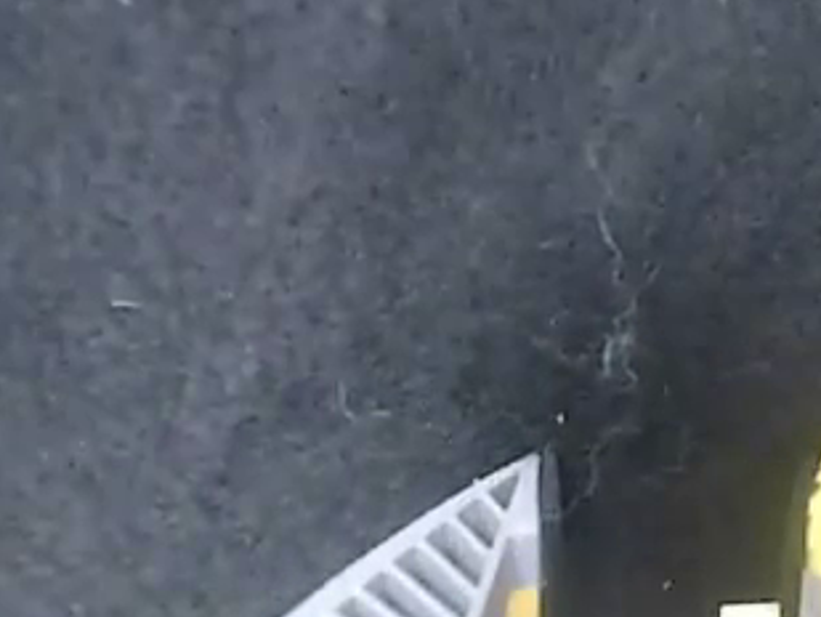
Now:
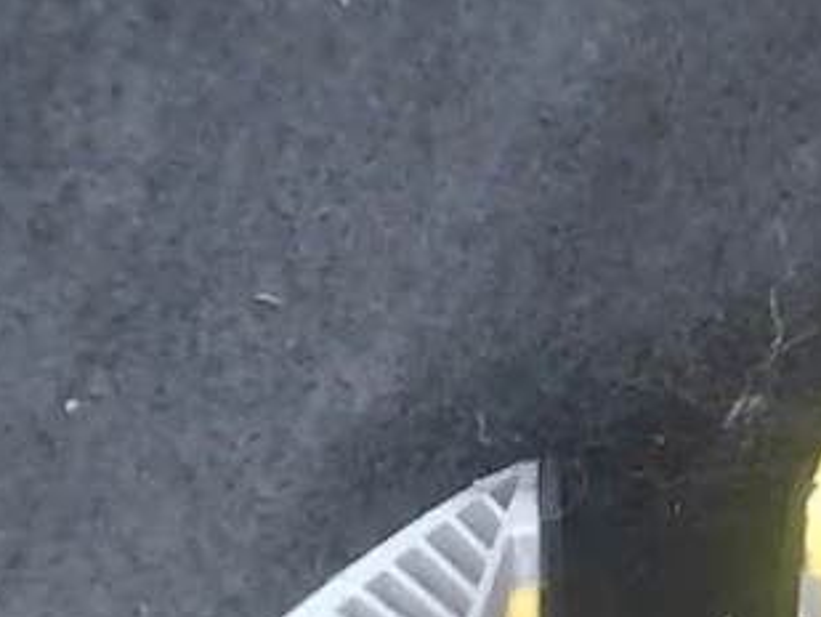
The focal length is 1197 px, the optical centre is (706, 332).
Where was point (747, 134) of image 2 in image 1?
[548, 67]
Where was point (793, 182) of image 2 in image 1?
[599, 105]
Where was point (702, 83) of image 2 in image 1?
[492, 24]
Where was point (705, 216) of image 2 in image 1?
[524, 157]
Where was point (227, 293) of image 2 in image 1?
[82, 306]
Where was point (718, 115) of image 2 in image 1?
[515, 53]
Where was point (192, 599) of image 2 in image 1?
[117, 593]
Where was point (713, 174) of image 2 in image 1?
[522, 113]
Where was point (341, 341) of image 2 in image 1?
[200, 332]
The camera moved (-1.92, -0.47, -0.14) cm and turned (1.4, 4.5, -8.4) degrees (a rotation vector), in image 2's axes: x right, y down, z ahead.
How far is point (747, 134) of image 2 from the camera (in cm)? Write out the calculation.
In image 1: (548, 67)
Lens distortion: small
With the camera's turn undone = (548, 67) rotated by (-1.4, -4.5, 8.4) degrees = (491, 67)
Disparity in x = 491 − 747 = -256 px
Pixels from centre = 491 − 706 = -215 px
Depth = (focal length × move right − pixels from centre × move ahead) ÷ disparity = (1197 × (-1.92) − (-215) × (-0.14)) ÷ (-256) = (-2298.24 − 30.1) ÷ (-256) = -2328.34 ÷ (-256) = 9.1 cm
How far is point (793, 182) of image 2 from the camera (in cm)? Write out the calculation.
In image 1: (599, 105)
Lens distortion: small
With the camera's turn undone = (599, 105) rotated by (-1.4, -4.5, 8.4) degrees = (537, 113)
Disparity in x = 537 − 793 = -256 px
Pixels from centre = 537 − 706 = -169 px
Depth = (focal length × move right − pixels from centre × move ahead) ÷ disparity = (1197 × (-1.92) − (-169) × (-0.14)) ÷ (-256) = (-2298.24 − 23.66) ÷ (-256) = -2321.9 ÷ (-256) = 9.1 cm
